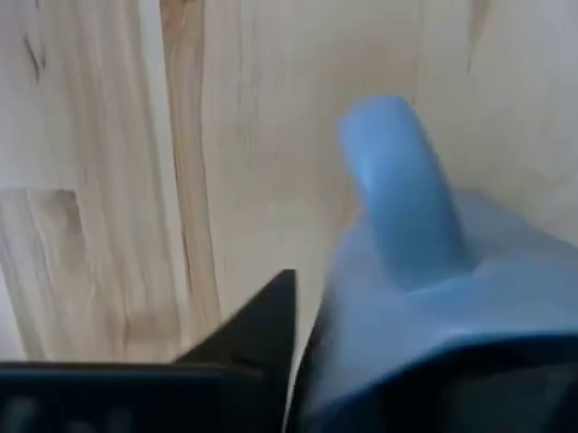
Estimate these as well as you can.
If you measured from the camera, would pixel 491,159 or pixel 9,310 be closer?
Pixel 491,159.
distance from camera to pixel 65,333 in centimetres?
Roughly 18.8 centimetres.
Estimate depth: pixel 58,290. Report lengths in centimetres.
Roughly 18.0 centimetres.
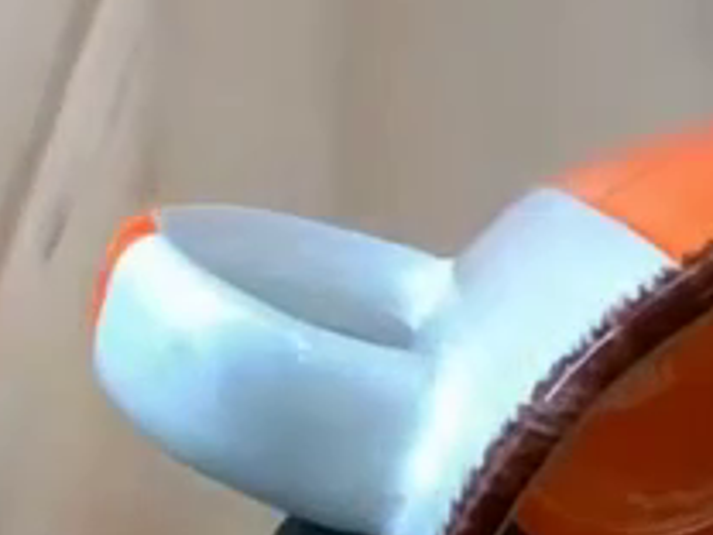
If you measured from the camera, would pixel 502,111 or the white handle @ 282,358 be closer?
The white handle @ 282,358.
distance from camera to pixel 241,420 in centimetres?
Roughly 9.3 centimetres.
Estimate depth: pixel 299,488. Report lengths in centimetres.
Roughly 9.3 centimetres.
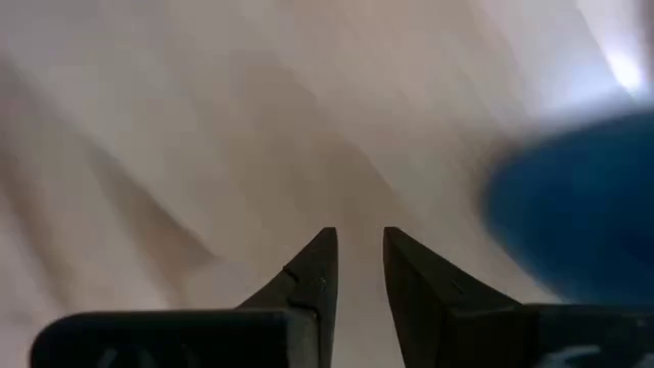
If you measured from the camera, would pixel 201,180 or pixel 48,245 be closer?
Pixel 201,180.
distance from camera to the blue mug @ 572,204 in centimetres?
Roughly 16.5 centimetres.
Estimate depth: pixel 369,236. Report lengths in centimetres.
Roughly 14.5 centimetres.
